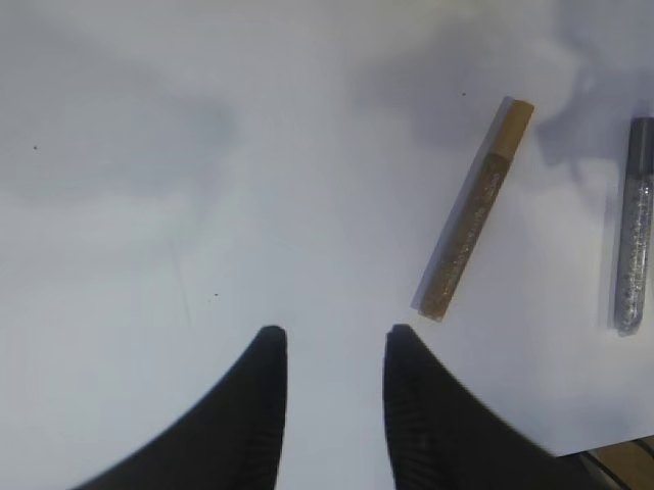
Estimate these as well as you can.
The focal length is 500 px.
The point at (305, 378) — depth in inches? -> 11.2in
camera to the point at (433, 245) distance pls
Give it in inches. -> 11.3in
I'm trying to figure out if the point at (143, 467) or the point at (284, 173) is closer to the camera. Which? -> the point at (143, 467)
Measure how far the point at (284, 173) and the point at (238, 411) are from each other. Give it in inches. -> 7.7in
What's the distance to the point at (629, 116) from the camera position in inches? -> 11.7in
